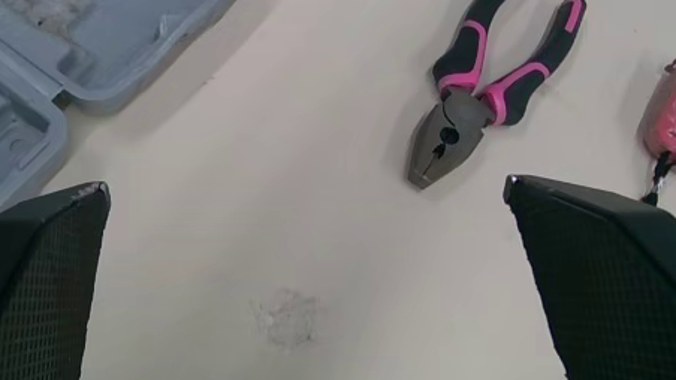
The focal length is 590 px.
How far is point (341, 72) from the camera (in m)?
0.30
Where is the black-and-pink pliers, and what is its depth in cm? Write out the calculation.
Location: (449, 133)
Endpoints: (444, 55), (525, 109)
Size in pixels = sqrt((525 - 444)^2 + (109 - 55)^2) = 97 px
Physical size ≈ 4.7 cm
Depth = focal length * physical size / size in pixels = 590 * 4.7 / 97 = 28.6 cm
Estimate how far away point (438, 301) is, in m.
0.25
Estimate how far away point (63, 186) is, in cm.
25.3
